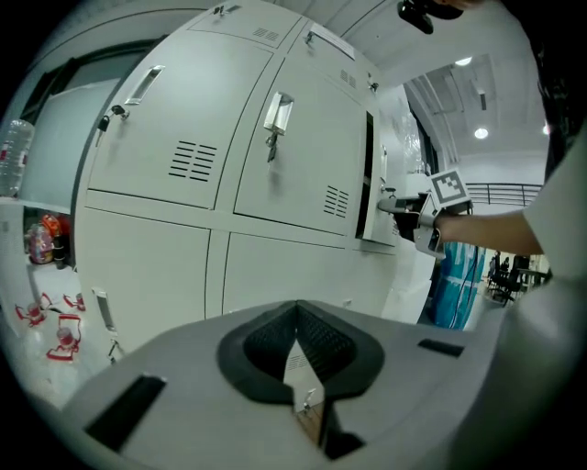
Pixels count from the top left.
Between the point at (370, 181) and the point at (396, 316), the one that lies farther from the camera is the point at (396, 316).
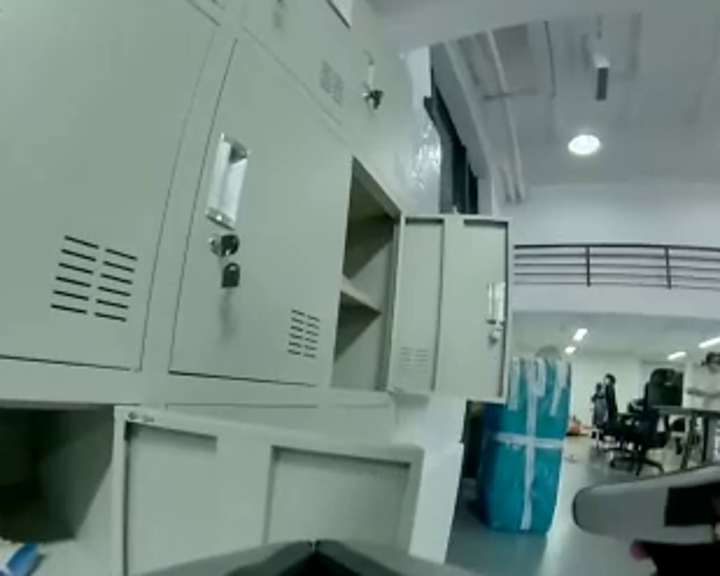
Between the point at (294, 271) and the point at (483, 166), the one that lies farther from the camera is the point at (483, 166).
